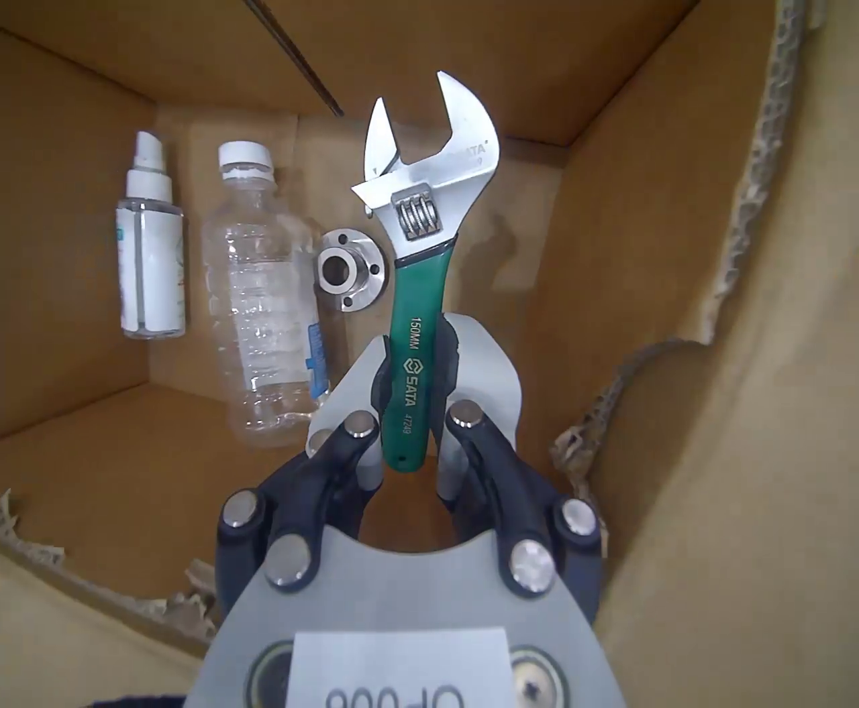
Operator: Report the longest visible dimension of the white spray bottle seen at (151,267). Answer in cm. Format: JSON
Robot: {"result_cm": 14.2}
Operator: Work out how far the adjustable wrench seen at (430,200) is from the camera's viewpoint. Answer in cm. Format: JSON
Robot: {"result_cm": 9.6}
